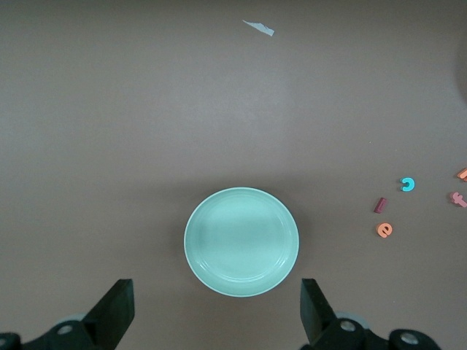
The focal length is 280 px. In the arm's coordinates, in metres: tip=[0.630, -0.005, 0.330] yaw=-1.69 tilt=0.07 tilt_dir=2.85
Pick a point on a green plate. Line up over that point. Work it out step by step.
Green plate: at (242, 232)
Going straight down, the gripper lands at: (232, 182)
Error right in the image ~ 0.017 m
Error up in the image ~ -0.089 m
Image right, in the arm's axes = (cos(yaw), sin(yaw)) = (cos(-1.69), sin(-1.69)) = (-0.119, -0.993)
Image up, in the arm's axes = (-sin(yaw), cos(yaw)) = (0.993, -0.119)
Move = error right * image right + error up * image up = 0.017 * (-0.119, -0.993) + (-0.089) * (0.993, -0.119) = (-0.090, -0.006) m
New position = tip + move = (0.630, -0.005) + (-0.090, -0.006) = (0.540, -0.011) m
Distance to move = sqrt((-0.090)**2 + (-0.006)**2) = 0.090 m
Lined up before the move (within 0.02 m)? 0.090 >= 0.02, so no
